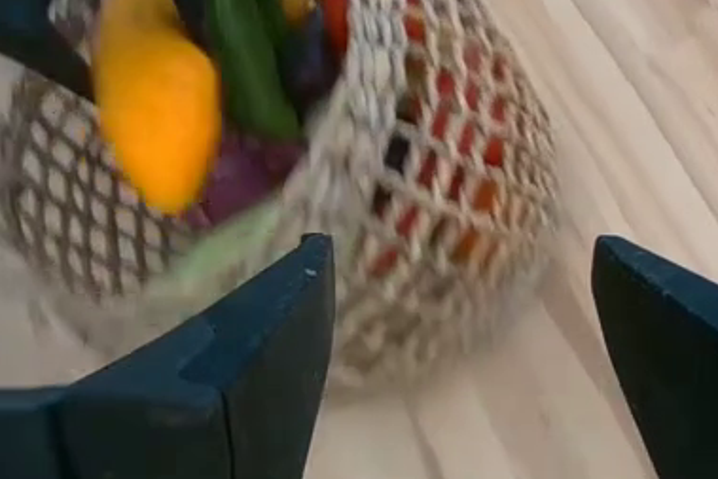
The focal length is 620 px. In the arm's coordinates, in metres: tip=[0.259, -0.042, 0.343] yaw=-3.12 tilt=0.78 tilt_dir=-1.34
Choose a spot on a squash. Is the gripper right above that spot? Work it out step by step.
Squash: pixel (158, 93)
Going straight down, the gripper lands at: (527, 372)
Error right in the picture ~ -0.150 m
Error up in the picture ~ 0.105 m
Picture right, in the arm's axes = (cos(yaw), sin(yaw)) = (cos(-3.12), sin(-3.12)) = (-1.000, -0.022)
Picture up, in the arm's axes = (-sin(yaw), cos(yaw)) = (0.022, -1.000)
Move = error right * picture right + error up * picture up = -0.150 * (-1.000, -0.022) + 0.105 * (0.022, -1.000) = (0.152, -0.102) m
New position = tip + move = (0.259, -0.042) + (0.152, -0.102) = (0.411, -0.144) m
Length of the move = sqrt(0.152**2 + (-0.102)**2) = 0.183 m
Lined up (within 0.02 m)? 0.183 >= 0.02, so no
